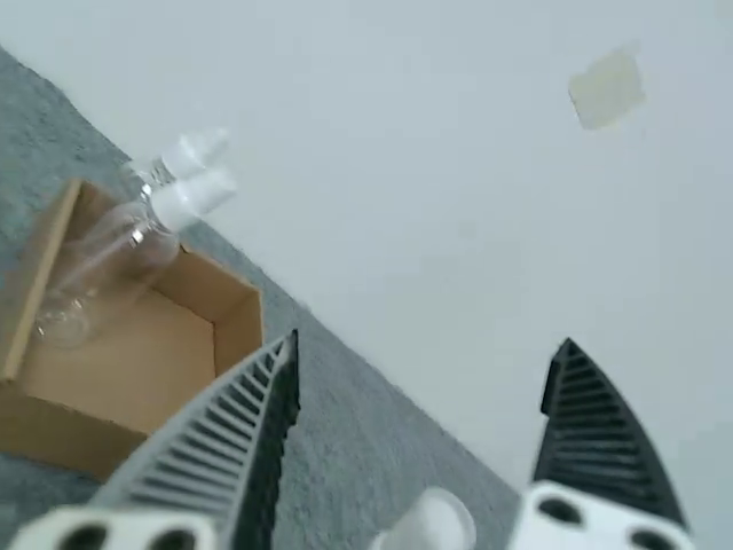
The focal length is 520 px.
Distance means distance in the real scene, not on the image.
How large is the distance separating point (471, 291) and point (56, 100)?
0.414m

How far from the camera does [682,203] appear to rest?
52.3cm

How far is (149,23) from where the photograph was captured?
423mm

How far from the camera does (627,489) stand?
78 millimetres

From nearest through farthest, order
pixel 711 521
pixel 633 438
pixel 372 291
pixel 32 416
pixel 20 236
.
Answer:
1. pixel 633 438
2. pixel 32 416
3. pixel 20 236
4. pixel 372 291
5. pixel 711 521

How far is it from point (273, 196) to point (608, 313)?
0.390m

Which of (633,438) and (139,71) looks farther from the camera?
(139,71)

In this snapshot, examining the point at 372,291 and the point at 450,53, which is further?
the point at 372,291

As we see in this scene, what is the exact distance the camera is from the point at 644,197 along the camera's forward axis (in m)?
0.513

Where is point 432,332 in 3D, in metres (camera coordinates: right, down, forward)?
(0.074, 0.063, 0.593)

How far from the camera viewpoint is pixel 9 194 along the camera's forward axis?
300 millimetres

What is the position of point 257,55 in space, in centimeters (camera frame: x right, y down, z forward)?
(-9.3, -18.7, 43.4)

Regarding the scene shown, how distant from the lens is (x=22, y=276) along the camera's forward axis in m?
0.255

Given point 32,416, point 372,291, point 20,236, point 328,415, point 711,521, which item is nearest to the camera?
point 32,416

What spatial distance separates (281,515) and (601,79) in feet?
1.449

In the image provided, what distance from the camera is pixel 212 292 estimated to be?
14.80 inches

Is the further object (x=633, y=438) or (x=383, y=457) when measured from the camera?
(x=383, y=457)

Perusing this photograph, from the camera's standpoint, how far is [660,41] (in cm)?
45.4

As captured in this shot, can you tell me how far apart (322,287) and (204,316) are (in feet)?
0.633

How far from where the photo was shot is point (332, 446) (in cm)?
38.6

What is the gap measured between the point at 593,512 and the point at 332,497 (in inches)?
12.47

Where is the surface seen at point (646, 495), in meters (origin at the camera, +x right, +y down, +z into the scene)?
(0.041, 0.032, 0.077)

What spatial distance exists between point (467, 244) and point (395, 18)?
0.733 feet
